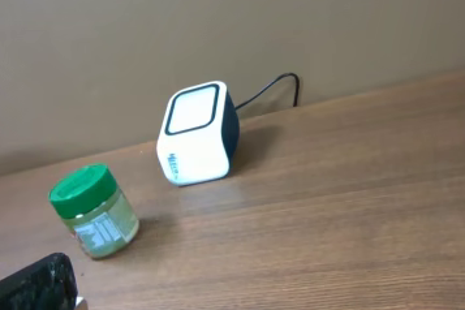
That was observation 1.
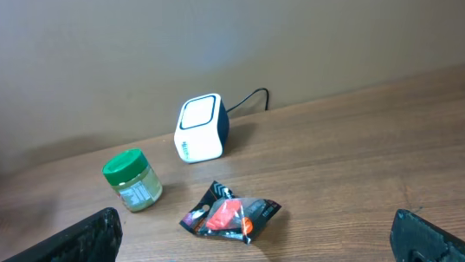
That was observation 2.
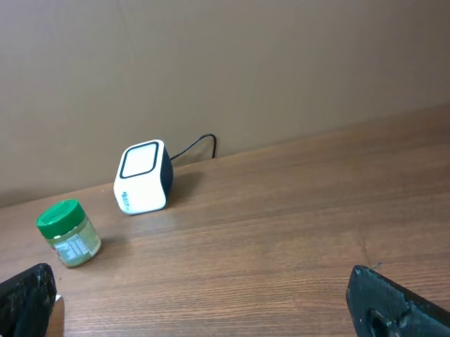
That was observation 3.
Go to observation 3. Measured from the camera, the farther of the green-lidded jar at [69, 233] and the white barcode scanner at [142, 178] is the white barcode scanner.
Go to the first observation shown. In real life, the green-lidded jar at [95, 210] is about 9.6 cm long.
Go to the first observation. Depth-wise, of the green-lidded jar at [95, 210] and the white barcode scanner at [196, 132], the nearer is the green-lidded jar.
